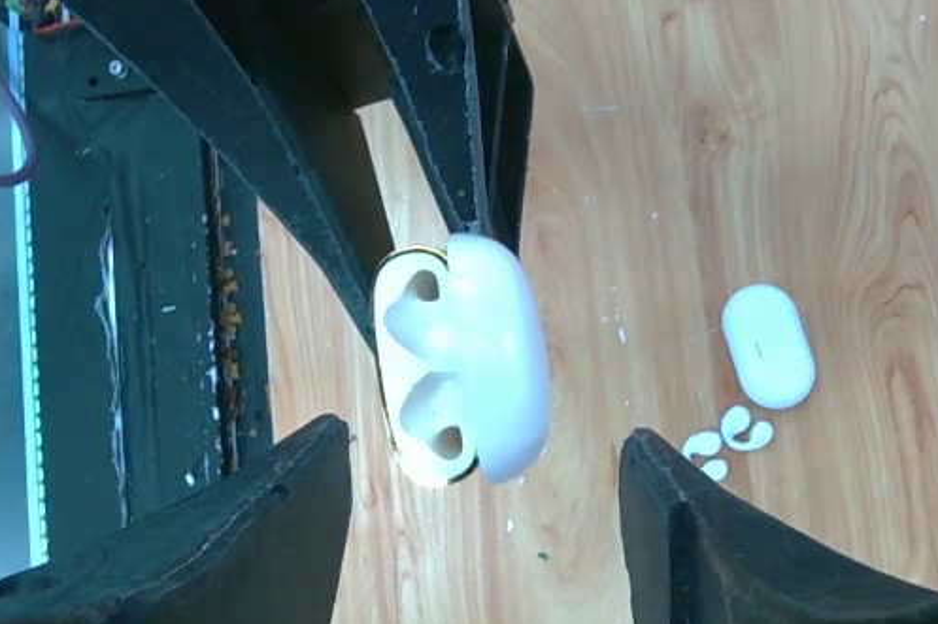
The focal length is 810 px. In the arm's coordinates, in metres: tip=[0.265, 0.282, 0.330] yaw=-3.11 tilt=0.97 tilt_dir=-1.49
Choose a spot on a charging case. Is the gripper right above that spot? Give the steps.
Charging case: pixel (465, 370)
Going straight down, the gripper lands at: (488, 438)
Offset right in the image ~ -0.005 m
Offset up in the image ~ 0.014 m
Image right, in the arm's axes = (cos(yaw), sin(yaw)) = (cos(-3.11), sin(-3.11)) = (-1.000, -0.032)
Image up, in the arm's axes = (-sin(yaw), cos(yaw)) = (0.032, -1.000)
Move = offset right * image right + offset up * image up = -0.005 * (-1.000, -0.032) + 0.014 * (0.032, -1.000) = (0.005, -0.014) m
Goal = tip + move = (0.265, 0.282) + (0.005, -0.014) = (0.270, 0.268) m
Length of the move = sqrt(0.005**2 + (-0.014)**2) = 0.015 m
Lined up (within 0.02 m)? 0.015 < 0.02, so yes
